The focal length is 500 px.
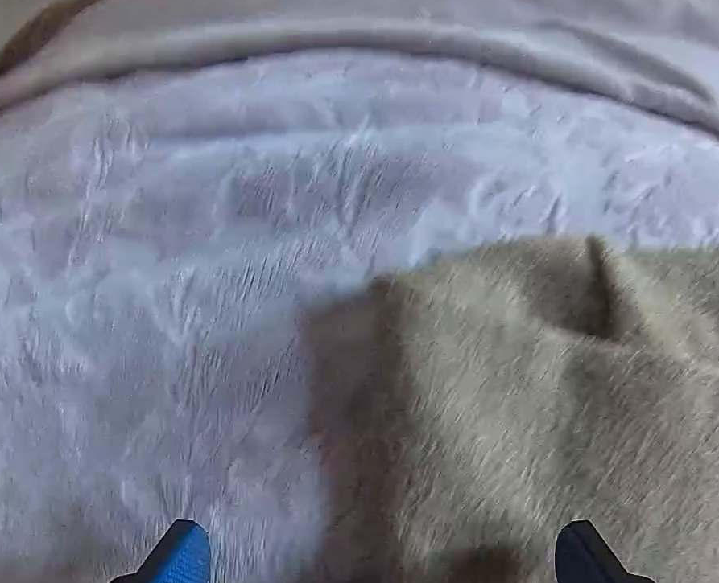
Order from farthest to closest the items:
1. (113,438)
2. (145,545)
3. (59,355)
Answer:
(59,355) > (113,438) > (145,545)

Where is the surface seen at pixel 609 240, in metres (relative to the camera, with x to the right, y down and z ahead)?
(0.087, -0.021, 0.161)

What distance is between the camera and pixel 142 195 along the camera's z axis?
223 millimetres

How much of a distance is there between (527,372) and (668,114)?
0.241m

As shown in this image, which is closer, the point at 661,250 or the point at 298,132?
the point at 661,250

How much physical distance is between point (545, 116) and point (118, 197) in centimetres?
22.7

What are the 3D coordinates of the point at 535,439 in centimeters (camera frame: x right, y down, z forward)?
(4.8, 3.9, 12.6)

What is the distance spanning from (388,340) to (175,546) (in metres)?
0.086

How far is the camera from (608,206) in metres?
0.175

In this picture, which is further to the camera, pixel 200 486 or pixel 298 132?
pixel 298 132

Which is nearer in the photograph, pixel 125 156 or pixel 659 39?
pixel 125 156

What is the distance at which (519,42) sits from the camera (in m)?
0.288

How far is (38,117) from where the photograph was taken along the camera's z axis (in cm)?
30.8

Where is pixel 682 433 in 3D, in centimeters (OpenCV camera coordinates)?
(9.5, 3.8, 12.0)

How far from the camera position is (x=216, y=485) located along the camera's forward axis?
0.471 ft

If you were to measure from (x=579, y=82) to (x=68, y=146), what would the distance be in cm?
31.6

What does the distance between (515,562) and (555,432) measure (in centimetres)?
3.8

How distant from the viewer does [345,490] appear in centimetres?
13.7

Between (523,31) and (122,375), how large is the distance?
0.320m

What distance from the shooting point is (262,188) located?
203 mm

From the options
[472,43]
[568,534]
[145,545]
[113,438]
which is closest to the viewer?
[568,534]

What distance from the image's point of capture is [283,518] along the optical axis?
13.5 cm

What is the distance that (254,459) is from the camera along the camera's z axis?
146 mm
